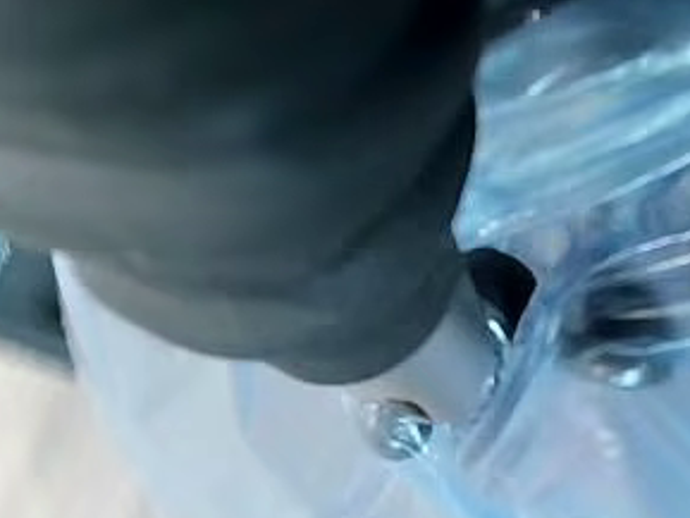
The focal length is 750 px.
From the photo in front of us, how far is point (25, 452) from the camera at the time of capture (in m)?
1.26

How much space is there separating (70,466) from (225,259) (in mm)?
1170

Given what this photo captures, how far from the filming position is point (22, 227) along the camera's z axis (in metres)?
0.08

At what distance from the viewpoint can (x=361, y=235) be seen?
0.276ft

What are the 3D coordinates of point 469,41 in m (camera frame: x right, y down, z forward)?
(0.011, -0.019, 0.071)

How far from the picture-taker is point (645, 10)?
0.346ft

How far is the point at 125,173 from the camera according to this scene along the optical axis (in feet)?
0.23

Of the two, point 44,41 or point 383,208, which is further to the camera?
point 383,208

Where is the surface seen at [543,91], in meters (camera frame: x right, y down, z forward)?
(0.029, -0.024, 0.113)

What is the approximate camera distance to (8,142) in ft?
0.23

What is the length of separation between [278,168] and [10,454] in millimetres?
1379

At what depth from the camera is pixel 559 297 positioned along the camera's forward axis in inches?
5.42

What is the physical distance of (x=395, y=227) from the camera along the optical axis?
87 mm

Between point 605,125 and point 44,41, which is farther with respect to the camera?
point 605,125

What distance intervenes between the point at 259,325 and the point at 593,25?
0.06m

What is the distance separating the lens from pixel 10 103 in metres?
0.07

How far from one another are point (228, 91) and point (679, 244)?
9.7 cm

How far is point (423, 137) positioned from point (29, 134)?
0.03 m

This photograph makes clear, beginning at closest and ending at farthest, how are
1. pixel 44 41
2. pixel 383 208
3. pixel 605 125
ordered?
pixel 44 41, pixel 383 208, pixel 605 125

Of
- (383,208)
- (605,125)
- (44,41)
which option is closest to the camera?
(44,41)

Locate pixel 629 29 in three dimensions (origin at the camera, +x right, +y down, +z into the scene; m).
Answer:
(0.040, -0.032, 0.108)
